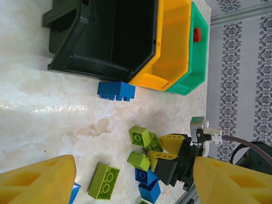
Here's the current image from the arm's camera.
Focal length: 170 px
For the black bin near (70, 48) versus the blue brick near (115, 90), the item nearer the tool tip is the black bin.
